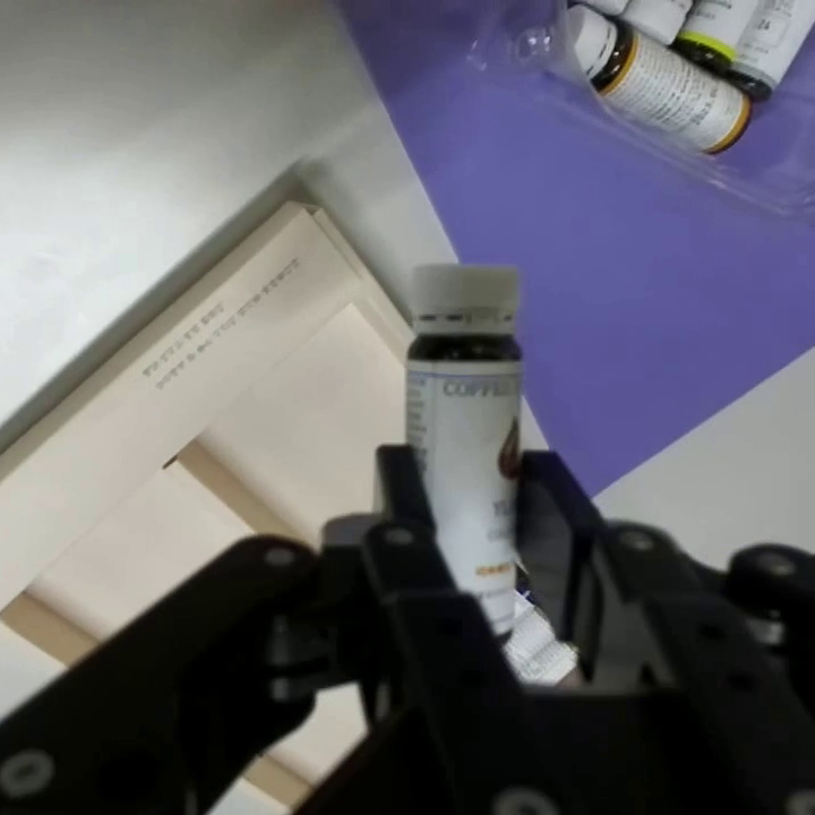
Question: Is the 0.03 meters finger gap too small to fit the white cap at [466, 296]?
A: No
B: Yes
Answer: A

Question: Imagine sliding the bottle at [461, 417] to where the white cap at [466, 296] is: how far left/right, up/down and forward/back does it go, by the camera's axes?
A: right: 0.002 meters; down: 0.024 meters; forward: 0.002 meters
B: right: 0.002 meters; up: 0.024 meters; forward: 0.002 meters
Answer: B

